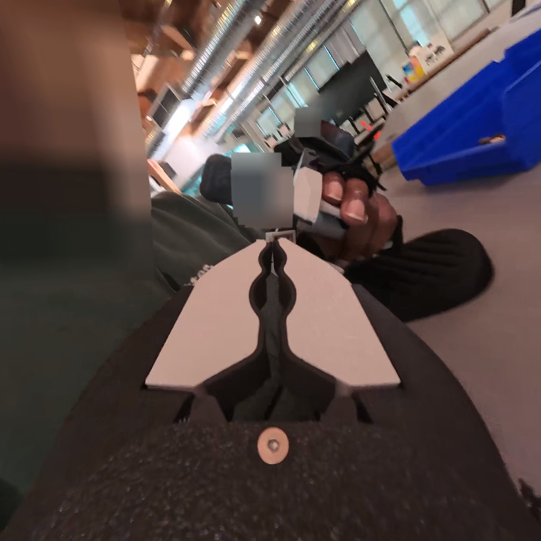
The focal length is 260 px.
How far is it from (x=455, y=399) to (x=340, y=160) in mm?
215

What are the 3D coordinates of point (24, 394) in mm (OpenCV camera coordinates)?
(-186, 92, 207)

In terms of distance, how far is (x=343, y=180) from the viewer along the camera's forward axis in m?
0.183

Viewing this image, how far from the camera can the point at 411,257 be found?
0.304 m

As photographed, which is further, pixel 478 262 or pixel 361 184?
pixel 478 262

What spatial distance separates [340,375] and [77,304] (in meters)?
0.276

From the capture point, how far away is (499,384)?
6.61 inches

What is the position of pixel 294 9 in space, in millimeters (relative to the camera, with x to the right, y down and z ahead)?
(393, -4267, 4112)

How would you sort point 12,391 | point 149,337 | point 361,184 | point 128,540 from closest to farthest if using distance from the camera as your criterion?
point 128,540 < point 149,337 < point 361,184 < point 12,391

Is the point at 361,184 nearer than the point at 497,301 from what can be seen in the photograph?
Yes

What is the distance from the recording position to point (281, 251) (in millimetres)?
116

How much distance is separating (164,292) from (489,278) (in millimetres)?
316

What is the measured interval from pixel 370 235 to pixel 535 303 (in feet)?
0.409

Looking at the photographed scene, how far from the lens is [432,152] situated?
19.00 inches

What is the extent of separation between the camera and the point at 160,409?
0.061 meters

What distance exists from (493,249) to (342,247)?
15.8 centimetres

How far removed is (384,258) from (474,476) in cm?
31.6

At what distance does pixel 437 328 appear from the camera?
230 millimetres

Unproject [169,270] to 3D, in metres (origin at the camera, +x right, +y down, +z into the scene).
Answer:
(-0.120, -0.001, 0.318)

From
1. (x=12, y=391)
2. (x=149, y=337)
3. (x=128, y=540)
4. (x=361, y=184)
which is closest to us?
(x=128, y=540)

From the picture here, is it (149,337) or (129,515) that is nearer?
(129,515)

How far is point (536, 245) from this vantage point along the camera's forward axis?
228 millimetres

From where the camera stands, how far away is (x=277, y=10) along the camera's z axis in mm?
4332
